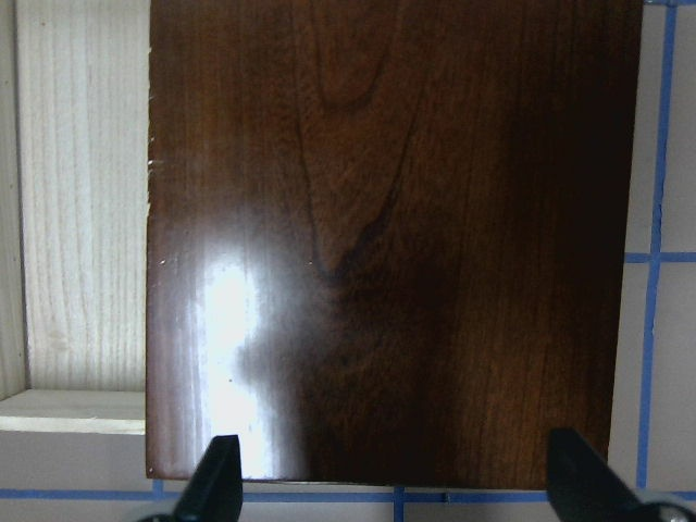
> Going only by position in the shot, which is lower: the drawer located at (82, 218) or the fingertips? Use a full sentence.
The fingertips are lower in the shot.
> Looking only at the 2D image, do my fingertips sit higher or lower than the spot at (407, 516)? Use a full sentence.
In the 2D image, the fingertips appear higher than the spot at (407, 516).
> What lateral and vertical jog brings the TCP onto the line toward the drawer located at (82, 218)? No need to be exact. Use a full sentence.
The in-plane displacement between the gripper axis and the drawer located at (82, 218) amounts to 10 inches to the left and 3 inches up.
